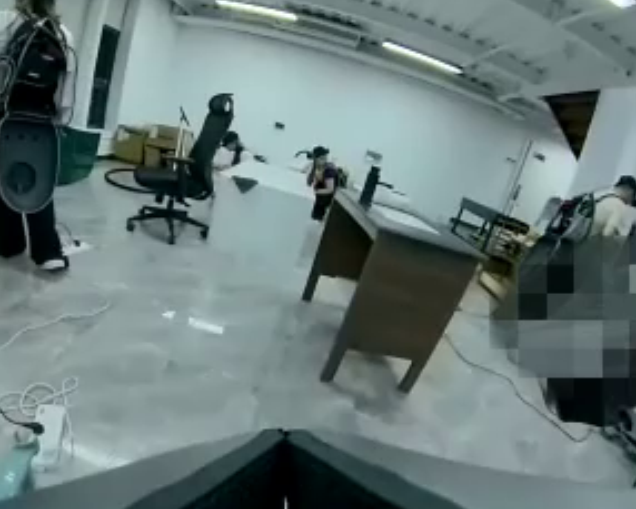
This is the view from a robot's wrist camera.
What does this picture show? It shows a tilted view of a white room with a shiny floor, where several people wearing backpacks are working among furniture, boxes and cables.
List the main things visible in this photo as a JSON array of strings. ["desk", "office chair", "people", "backpacks", "cardboard boxes", "power strip", "cables", "ceiling lights", "green bin"]
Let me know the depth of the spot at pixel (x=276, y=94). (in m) That's 4.84 m.
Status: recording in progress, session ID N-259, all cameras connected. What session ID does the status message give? N-259
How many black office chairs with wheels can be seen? There is one black office chair with wheels.
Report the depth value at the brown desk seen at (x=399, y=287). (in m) I'd say 1.27 m.
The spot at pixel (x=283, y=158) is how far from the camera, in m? Looks like 5.13 m.
